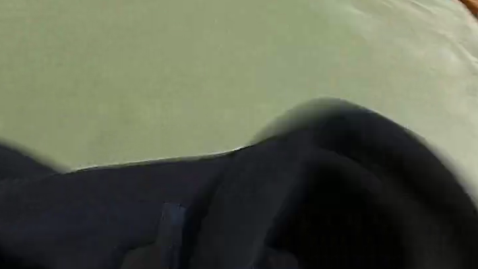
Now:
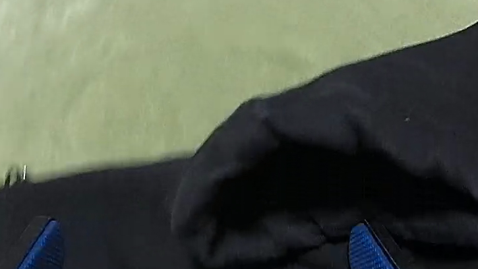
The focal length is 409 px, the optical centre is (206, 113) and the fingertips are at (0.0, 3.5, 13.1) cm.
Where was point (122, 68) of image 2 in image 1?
[1, 31]
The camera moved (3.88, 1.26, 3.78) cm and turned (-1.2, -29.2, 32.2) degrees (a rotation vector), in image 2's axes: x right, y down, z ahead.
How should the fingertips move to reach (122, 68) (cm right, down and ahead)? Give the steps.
In image 1: (1, 31)
Lens distortion: too large to triangulate
Depth ≈ 27.4 cm
Right of the camera = (x - centre x) · depth / focal length = (122 - 206) · 27.4 / 409 = -5.6 cm
Down from the camera = (y - centre y) · depth / focal length = (68 - 113) · 27.4 / 409 = -3.0 cm
From the fingertips = (right, down, depth) - fingertips = (-5.6, -3.0, 27.4) - (0.0, 3.5, 13.1) = (-5.6, -6.5, 14.3) cm
Between the fingers? no
